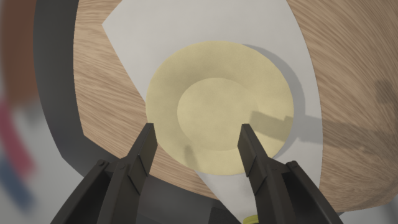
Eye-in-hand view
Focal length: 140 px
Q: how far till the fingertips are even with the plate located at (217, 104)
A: Approximately 47 mm.
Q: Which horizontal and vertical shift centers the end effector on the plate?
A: The move is 22 mm to the right and 5 mm up.
